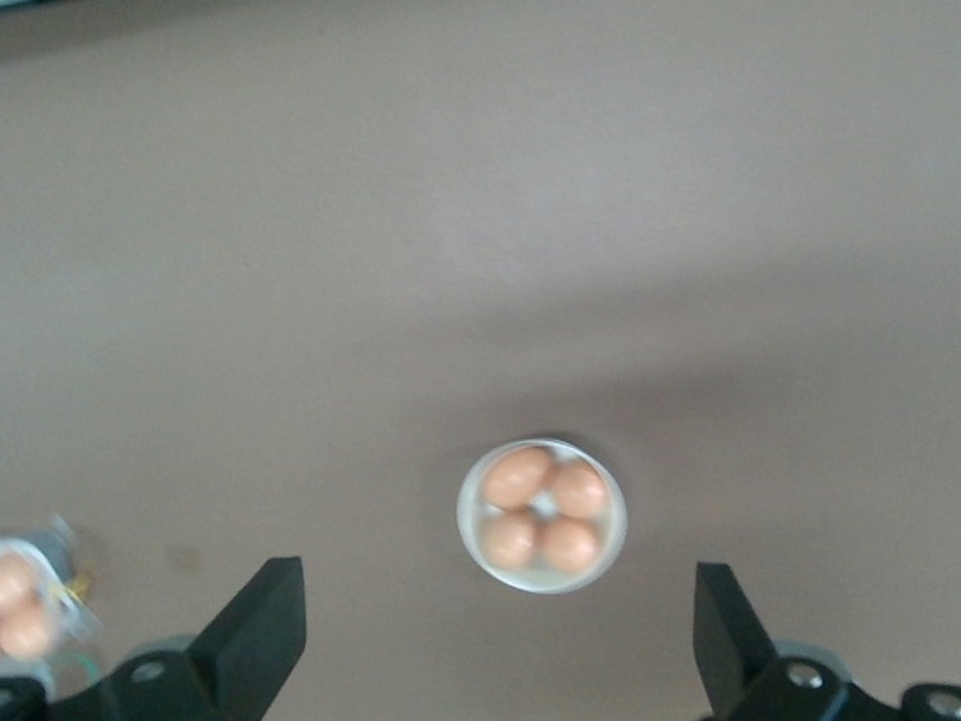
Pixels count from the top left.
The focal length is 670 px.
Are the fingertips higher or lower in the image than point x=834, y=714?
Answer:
higher
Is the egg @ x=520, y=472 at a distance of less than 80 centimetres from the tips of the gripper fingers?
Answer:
yes
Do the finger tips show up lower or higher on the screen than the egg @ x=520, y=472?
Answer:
lower
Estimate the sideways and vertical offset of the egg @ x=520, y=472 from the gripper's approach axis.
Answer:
left 0.8 centimetres; down 8.3 centimetres
